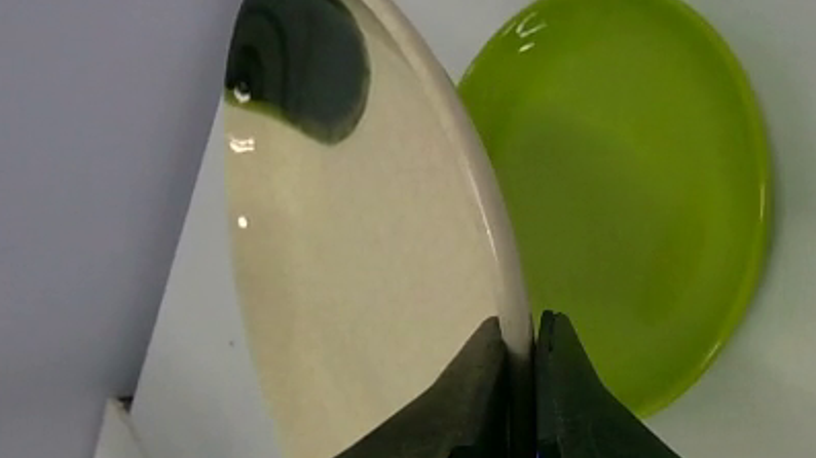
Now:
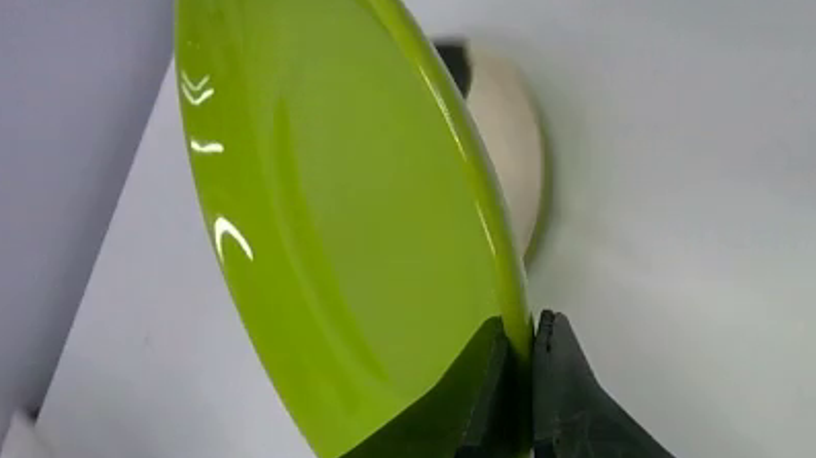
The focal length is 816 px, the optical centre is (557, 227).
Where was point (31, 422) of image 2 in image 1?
[125, 412]
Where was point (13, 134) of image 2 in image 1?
[70, 101]
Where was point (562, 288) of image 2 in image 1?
[767, 392]
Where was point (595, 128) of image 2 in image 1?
out of view
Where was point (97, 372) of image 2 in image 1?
[179, 377]
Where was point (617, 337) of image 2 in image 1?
out of view
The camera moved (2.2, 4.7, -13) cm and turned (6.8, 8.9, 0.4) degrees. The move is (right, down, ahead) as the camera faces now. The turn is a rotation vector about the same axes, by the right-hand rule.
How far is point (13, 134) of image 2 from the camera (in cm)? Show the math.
Match in image 1: (70, 101)
Lens distortion: small
Without the rotation = (70, 101) rotated by (-6.8, -8.9, -0.4) degrees = (-114, 194)
Disparity in x = -114 − 13 = -127 px
Pixels from centre = -114 − 557 = -671 px
Depth = (focal length × move right − pixels from centre × move ahead) ÷ disparity = (816 × 2.2 − (-671) × (-13)) ÷ (-127) = (1795.2 − 8723) ÷ (-127) = -6927.8 ÷ (-127) = 54.5 cm
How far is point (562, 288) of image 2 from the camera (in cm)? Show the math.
Match in image 1: (767, 392)
Lens distortion: small
Without the rotation = (767, 392) rotated by (-6.8, -8.9, -0.4) degrees = (642, 489)
Disparity in y = 489 − 288 = 201 px
Pixels from centre = 489 − 227 = 262 px
Depth = (focal length × move down − pixels from centre × move ahead) ÷ disparity = (816 × 4.7 − 262 × (-13)) ÷ 201 = (3835.2 − (-3406)) ÷ 201 = 7241.2 ÷ 201 = 36.0 cm
